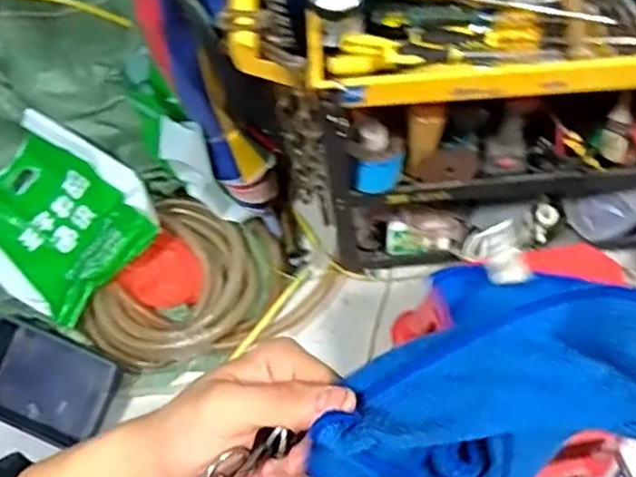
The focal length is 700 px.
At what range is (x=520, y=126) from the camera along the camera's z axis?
3.833ft

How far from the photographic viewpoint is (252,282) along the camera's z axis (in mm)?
1635

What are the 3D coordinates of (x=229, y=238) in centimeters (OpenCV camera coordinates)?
(-20.4, 0.0, 164.6)

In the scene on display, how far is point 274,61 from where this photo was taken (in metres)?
0.920

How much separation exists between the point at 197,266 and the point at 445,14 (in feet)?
2.919

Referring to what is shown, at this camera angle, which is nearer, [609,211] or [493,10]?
[493,10]

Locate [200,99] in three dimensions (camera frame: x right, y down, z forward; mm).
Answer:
(-221, -264, 1363)

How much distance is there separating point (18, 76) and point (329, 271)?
837mm

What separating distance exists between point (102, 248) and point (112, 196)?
13.1 centimetres

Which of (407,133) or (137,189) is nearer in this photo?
(407,133)

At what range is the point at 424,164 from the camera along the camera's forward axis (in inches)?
47.70

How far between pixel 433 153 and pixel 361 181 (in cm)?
13.5

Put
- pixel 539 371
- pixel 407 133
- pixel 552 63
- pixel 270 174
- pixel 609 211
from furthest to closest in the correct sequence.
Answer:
1. pixel 270 174
2. pixel 609 211
3. pixel 407 133
4. pixel 552 63
5. pixel 539 371

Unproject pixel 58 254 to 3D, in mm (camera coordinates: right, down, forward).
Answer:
(-592, 38, 1644)

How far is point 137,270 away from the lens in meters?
1.624

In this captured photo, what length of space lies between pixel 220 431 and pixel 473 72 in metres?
0.708

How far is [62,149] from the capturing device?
163.2cm

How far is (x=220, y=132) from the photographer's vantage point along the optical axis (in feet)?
4.607

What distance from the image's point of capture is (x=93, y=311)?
156.4 centimetres

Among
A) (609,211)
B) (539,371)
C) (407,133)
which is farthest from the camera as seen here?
(609,211)

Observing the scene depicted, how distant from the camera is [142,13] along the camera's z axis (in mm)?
1198

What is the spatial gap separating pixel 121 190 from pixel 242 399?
1.340 metres

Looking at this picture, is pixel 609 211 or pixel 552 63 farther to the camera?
pixel 609 211
